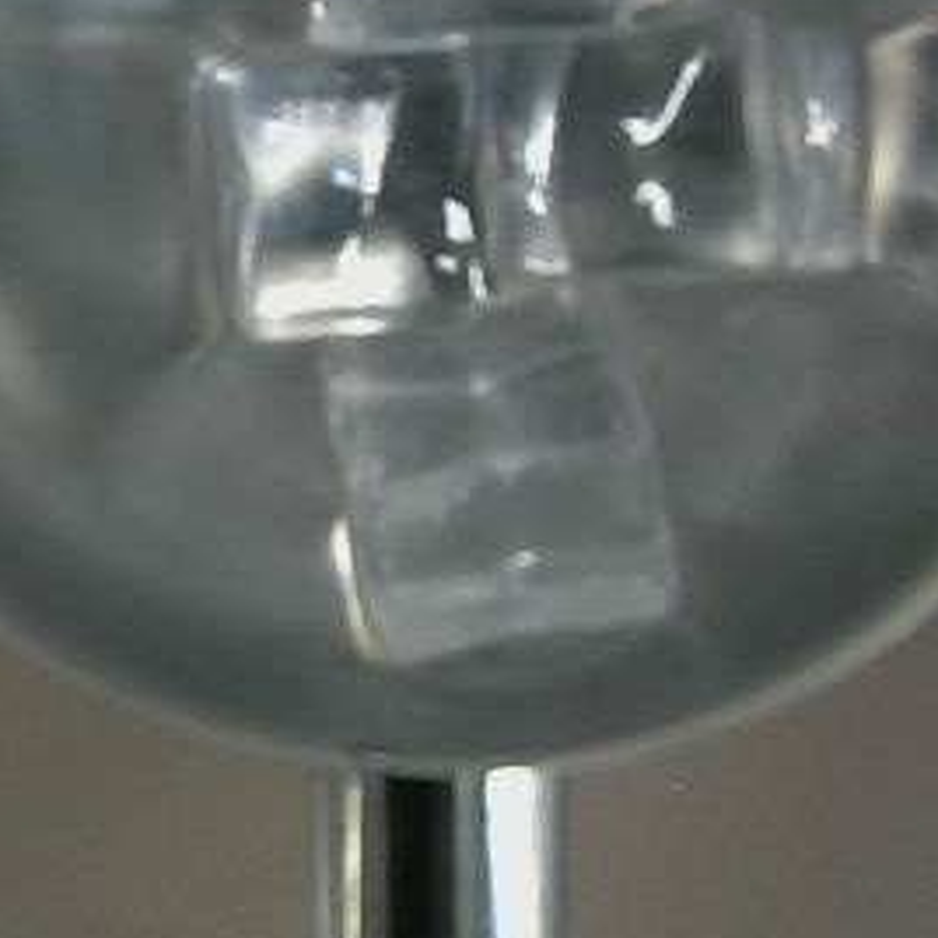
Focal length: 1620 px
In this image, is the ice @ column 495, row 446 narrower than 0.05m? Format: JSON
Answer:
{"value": true}
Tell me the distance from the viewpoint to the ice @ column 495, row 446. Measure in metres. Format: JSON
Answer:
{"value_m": 0.107}
